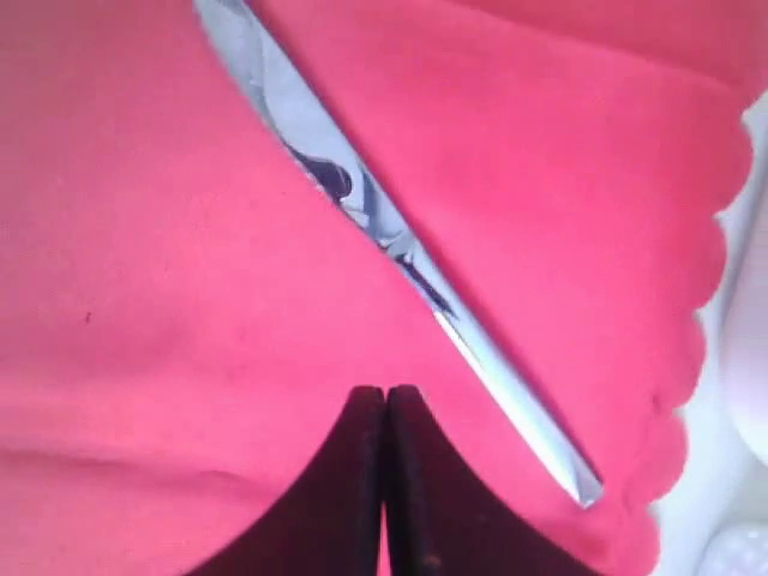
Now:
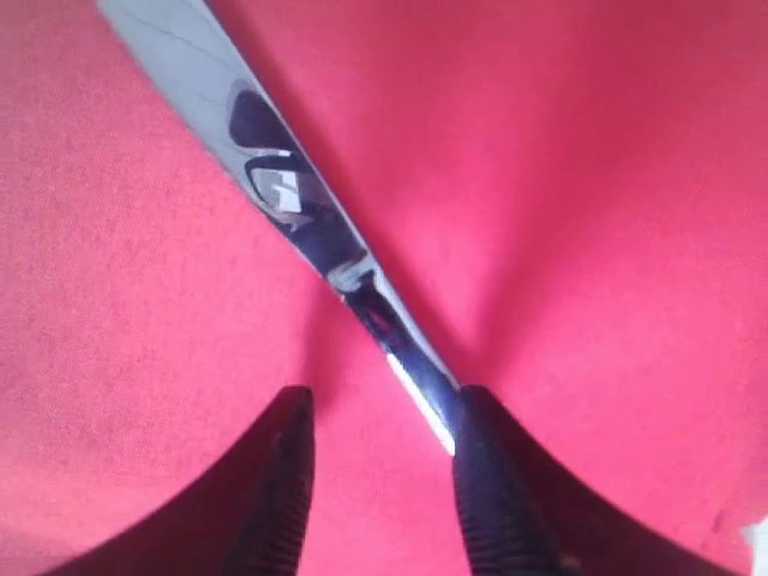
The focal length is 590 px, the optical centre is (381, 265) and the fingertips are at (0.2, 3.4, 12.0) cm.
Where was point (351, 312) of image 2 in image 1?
[406, 278]
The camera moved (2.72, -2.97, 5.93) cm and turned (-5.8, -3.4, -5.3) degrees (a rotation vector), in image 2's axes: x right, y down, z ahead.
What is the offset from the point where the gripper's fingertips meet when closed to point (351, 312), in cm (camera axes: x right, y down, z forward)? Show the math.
In image 1: (406, 278)
Lens distortion: small
With the camera's turn undone = (406, 278) rotated by (5.8, 3.4, 5.3) degrees = (443, 222)
Parallax in x = 443 − 351 = 92 px
Pixels from centre = 443 − 381 = 62 px
Depth = (focal length × move right − pixels from centre × move ahead) / parallax = (590 × 2.72 − 62 × 5.93) / 92 = (1604.8 − 367.66) / 92 = 1237.14 / 92 = 13.4 cm
Right of the camera = (x − centre x) × depth / focal length = (351 − 381) × 13.4 / 590 = -0.7 cm
Down from the camera = (y − centre y) × depth / focal length = (312 − 265) × 13.4 / 590 = 1.1 cm
From the fingertips = (right, down, depth) − fingertips = (-0.7, 1.1, 13.4) − (0.2, 3.4, 12.0) = (-0.9, -2.3, 1.4) cm
Between the fingers? no
